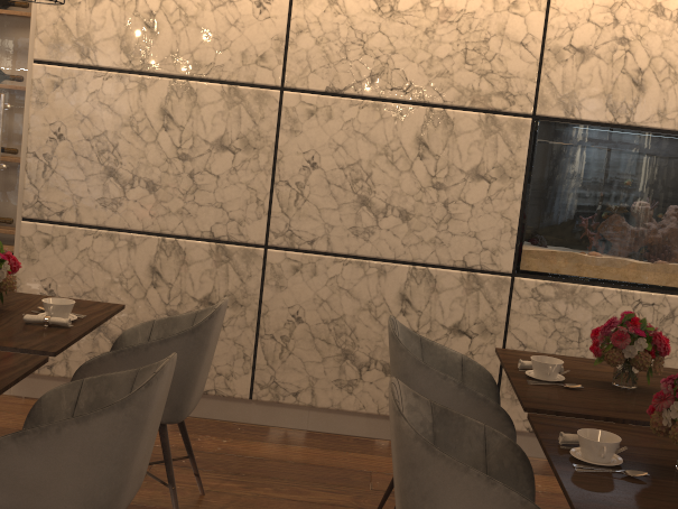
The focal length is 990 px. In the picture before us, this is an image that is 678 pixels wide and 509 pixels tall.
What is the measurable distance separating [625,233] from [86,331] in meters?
2.68

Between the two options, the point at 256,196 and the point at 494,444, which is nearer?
the point at 494,444

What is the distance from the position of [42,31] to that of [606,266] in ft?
9.95

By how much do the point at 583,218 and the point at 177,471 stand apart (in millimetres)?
2288

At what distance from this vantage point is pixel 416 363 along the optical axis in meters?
3.58

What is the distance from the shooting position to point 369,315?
5004 mm

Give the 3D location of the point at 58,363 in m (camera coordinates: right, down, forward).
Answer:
(-1.43, 0.56, 5.11)

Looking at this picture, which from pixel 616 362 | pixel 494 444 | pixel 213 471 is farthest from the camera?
pixel 213 471

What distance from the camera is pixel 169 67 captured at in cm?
489

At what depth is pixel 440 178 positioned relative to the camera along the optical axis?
4898mm

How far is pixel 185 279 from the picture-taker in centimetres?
503

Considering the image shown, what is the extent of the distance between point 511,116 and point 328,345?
4.81 feet

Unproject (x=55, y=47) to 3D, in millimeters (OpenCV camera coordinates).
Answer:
(-1402, -1023, 4905)

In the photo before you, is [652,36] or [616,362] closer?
[616,362]

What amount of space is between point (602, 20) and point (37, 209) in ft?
9.66

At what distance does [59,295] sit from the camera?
507cm

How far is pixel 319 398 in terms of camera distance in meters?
5.07

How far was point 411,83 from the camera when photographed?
4.84 m

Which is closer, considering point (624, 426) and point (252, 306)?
point (624, 426)

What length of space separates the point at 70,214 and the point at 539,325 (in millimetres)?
2424

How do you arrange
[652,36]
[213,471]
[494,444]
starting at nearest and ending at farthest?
1. [494,444]
2. [213,471]
3. [652,36]

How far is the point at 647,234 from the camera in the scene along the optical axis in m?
4.90

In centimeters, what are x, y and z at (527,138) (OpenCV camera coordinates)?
(93, -57, 485)
